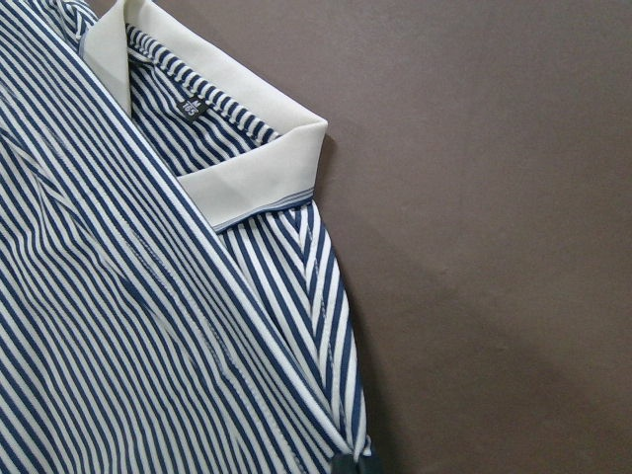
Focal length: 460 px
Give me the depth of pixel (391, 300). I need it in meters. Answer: 0.214 m from the camera.
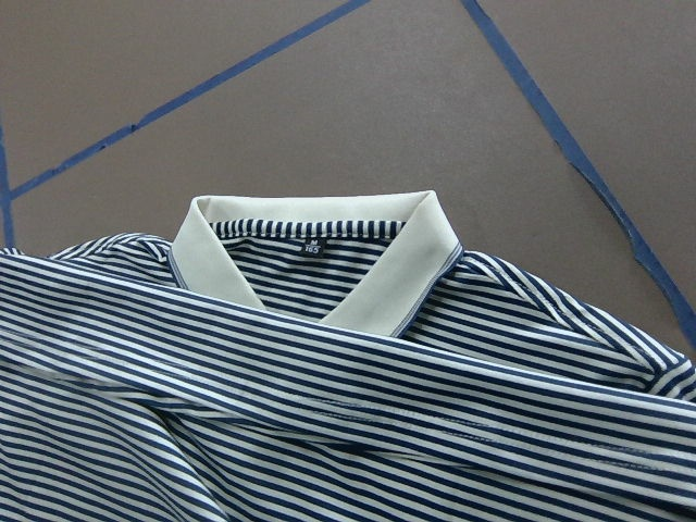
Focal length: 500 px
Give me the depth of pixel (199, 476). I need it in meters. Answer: 0.217 m from the camera.
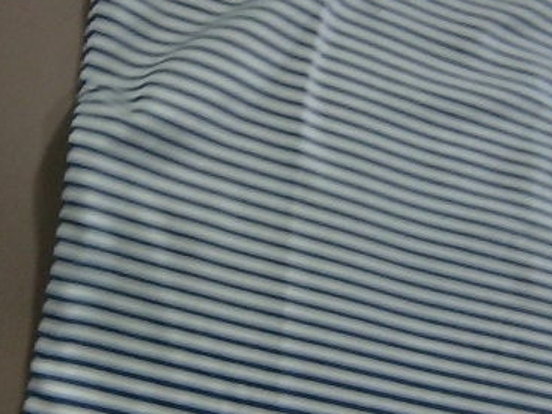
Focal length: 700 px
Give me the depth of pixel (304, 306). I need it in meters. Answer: 0.290 m from the camera.
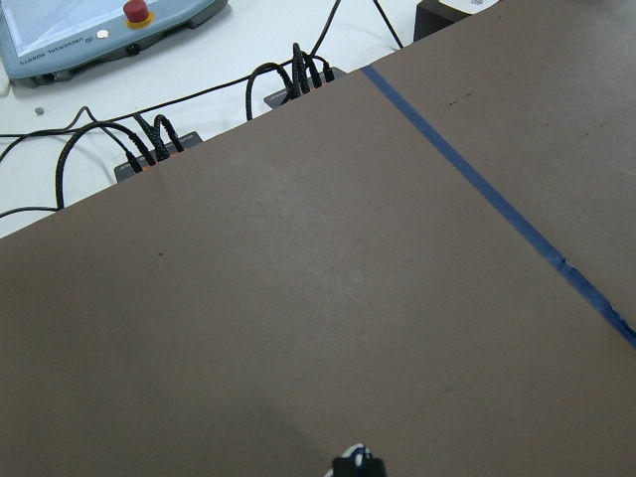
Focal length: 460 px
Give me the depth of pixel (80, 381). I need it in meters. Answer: 0.269 m from the camera.
